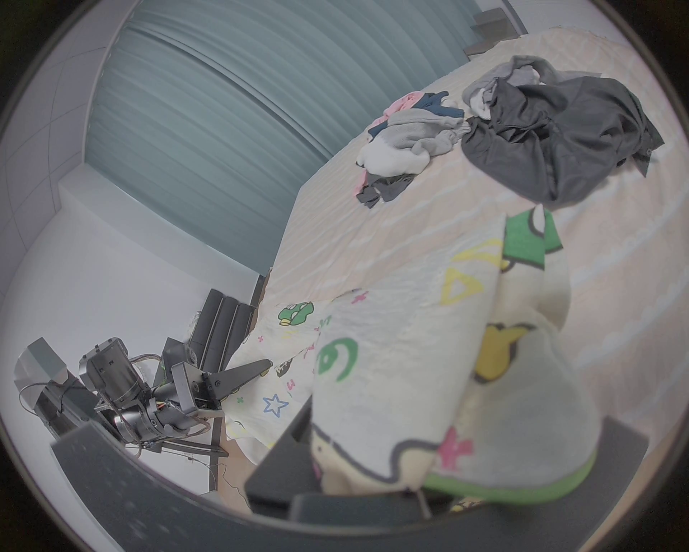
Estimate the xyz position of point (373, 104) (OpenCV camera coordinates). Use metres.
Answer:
(0.199, -1.171, 0.984)

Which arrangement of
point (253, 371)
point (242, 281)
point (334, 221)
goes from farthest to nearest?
point (242, 281) > point (334, 221) > point (253, 371)

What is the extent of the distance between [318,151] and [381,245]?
4.245 feet

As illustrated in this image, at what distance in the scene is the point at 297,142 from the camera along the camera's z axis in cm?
118.9

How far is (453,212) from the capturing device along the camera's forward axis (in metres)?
0.261

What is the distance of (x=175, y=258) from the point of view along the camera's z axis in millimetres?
1513

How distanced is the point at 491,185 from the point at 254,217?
6.213ft

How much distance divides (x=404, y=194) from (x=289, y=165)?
1.312m

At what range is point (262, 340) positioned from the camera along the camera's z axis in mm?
200

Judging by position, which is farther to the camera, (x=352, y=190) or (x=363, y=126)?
(x=363, y=126)

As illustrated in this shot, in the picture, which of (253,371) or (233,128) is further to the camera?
(233,128)

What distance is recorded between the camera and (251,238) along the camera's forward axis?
1.871 m

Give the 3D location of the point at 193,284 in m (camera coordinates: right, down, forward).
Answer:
(-1.572, 0.090, 1.621)

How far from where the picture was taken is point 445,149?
1.083ft

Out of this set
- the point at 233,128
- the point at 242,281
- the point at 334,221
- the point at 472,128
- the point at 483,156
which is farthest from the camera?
the point at 242,281

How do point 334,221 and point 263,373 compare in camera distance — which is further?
point 334,221

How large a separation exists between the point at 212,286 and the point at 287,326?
2038mm

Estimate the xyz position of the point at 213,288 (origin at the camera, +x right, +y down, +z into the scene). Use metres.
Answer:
(-1.410, 0.135, 1.758)

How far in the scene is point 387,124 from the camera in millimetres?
387

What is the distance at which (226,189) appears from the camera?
1423mm

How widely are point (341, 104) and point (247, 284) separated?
204.7 cm

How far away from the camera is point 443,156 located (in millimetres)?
341

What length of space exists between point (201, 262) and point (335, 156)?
1.759 m
